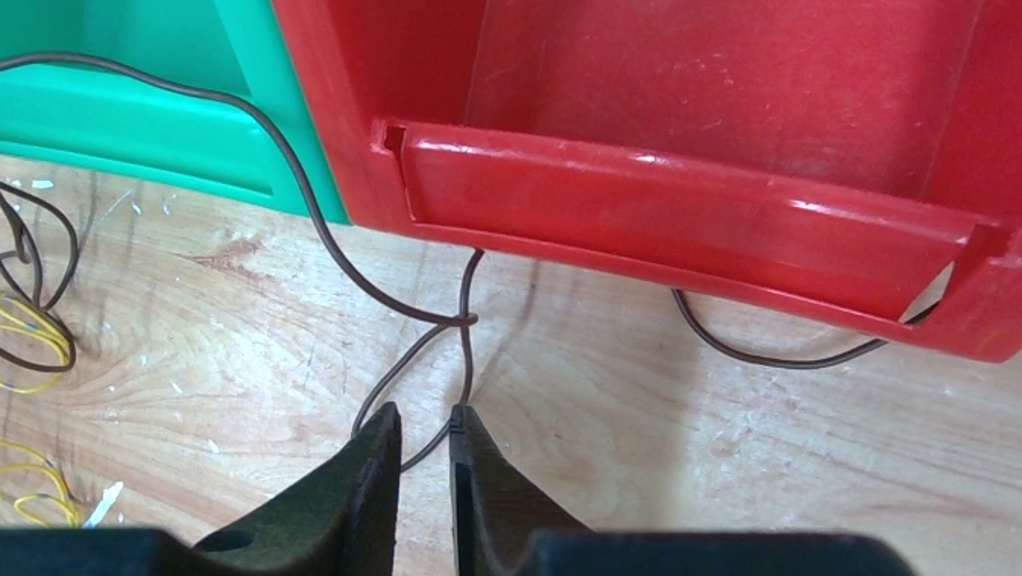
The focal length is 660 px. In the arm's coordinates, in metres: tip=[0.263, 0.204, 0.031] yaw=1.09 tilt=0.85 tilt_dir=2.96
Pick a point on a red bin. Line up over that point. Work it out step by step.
Red bin: pixel (788, 143)
Going straight down, the gripper lands at: (455, 408)
Offset right in the image ≈ 0.075 m
Offset up in the image ≈ 0.062 m
Image right, in the arm's axes = (cos(yaw), sin(yaw)) = (cos(1.09), sin(1.09)) = (0.462, 0.887)
Image up, in the arm's axes = (-sin(yaw), cos(yaw)) = (-0.887, 0.462)
Move = offset right * image right + offset up * image up = 0.075 * (0.462, 0.887) + 0.062 * (-0.887, 0.462) = (-0.020, 0.095) m
Target = tip + move = (0.263, 0.204) + (-0.020, 0.095) = (0.243, 0.299) m
Length of the move = sqrt((-0.020)^2 + 0.095^2) = 0.097 m
Lined up before moving (within 0.02 m)? 0.097 >= 0.02, so no
